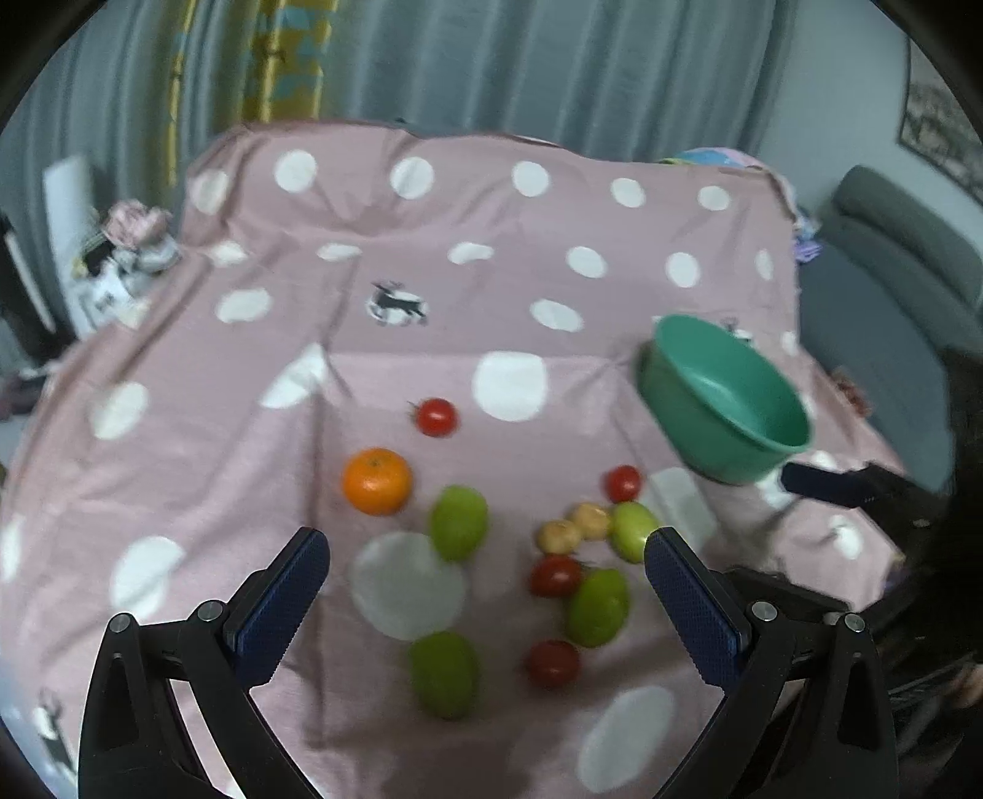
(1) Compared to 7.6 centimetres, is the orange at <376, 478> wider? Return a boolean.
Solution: False
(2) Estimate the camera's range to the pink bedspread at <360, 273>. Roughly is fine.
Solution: 46 centimetres.
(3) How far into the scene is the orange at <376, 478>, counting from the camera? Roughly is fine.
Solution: 22 centimetres.
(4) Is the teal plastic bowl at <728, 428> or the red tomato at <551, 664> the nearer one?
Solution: The red tomato.
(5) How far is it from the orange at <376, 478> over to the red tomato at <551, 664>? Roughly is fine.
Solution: 14 centimetres.
